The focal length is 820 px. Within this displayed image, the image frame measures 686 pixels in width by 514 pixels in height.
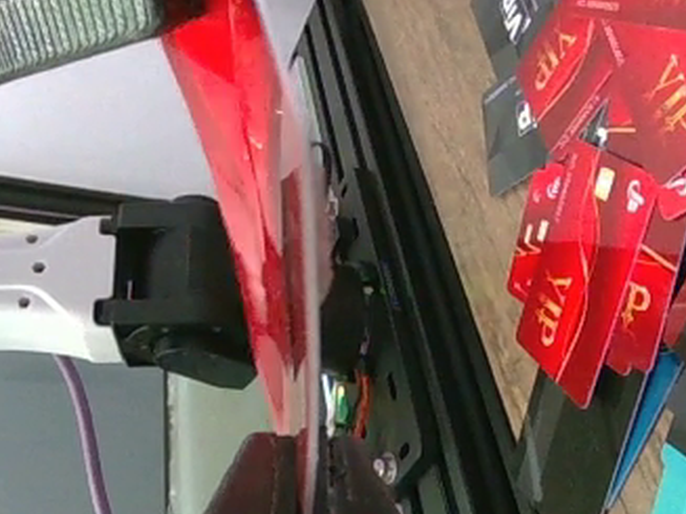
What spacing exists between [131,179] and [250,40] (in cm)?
72.9

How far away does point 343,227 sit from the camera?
20.33 inches

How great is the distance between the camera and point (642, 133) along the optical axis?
10.83 inches

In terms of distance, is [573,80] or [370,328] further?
[370,328]

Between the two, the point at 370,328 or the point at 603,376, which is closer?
the point at 603,376

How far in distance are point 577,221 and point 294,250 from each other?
238mm

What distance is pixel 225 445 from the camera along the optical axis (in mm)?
727

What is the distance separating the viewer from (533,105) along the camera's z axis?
349 mm

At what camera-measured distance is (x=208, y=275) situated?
0.40 metres

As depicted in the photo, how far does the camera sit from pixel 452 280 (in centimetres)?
41.9

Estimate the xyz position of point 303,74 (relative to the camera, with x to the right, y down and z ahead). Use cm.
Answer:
(-3.3, -15.1, 66.7)

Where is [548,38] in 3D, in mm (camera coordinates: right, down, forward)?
(86, -92, 343)

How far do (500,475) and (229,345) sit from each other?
139mm

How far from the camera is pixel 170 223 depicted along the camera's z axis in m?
0.41

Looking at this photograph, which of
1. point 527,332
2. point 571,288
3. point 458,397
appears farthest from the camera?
point 458,397

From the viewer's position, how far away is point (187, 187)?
803mm

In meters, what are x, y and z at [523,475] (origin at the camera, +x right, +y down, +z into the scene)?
(0.071, 0.086, 0.338)

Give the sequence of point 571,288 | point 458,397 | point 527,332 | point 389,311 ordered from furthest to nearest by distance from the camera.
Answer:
1. point 389,311
2. point 458,397
3. point 527,332
4. point 571,288

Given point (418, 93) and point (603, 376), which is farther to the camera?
point (418, 93)

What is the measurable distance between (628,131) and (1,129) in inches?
22.97

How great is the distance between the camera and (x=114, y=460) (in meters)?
3.38

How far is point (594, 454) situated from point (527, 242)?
0.09 metres

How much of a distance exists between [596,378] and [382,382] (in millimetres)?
164
